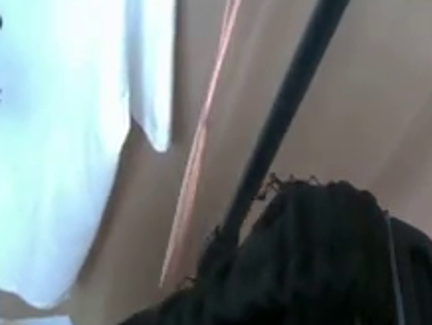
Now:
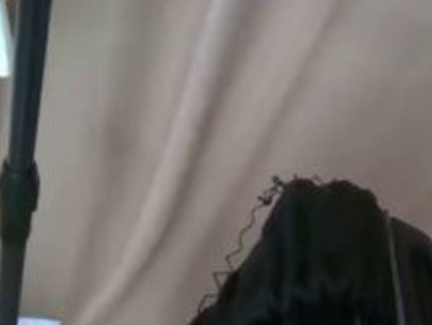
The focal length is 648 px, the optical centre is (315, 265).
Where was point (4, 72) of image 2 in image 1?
[165, 147]
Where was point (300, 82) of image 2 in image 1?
out of view
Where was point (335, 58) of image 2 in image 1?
out of view
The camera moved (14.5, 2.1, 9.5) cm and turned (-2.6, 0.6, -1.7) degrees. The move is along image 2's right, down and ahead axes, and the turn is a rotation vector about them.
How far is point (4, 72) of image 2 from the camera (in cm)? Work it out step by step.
Same point in image 1: (165, 147)
Lens distortion: small
Corrected for the turn = (165, 147) rotated by (2.6, -0.6, 1.7) degrees = (160, 111)
Shift in x = 160 - 4 = 156 px
Pixels from centre = 160 - 315 = -155 px
Depth = (focal length · move right - pixels from centre · move ahead) / shift = (648 · 14.5 - (-155) · 9.5) / 156 = (9396 - (-1472.5)) / 156 = 10868.5 / 156 = 69.7 cm
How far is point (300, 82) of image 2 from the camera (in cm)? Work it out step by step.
Same point in image 1: out of view, so can't triangulate
Estimated depth ≈ 63.4 cm
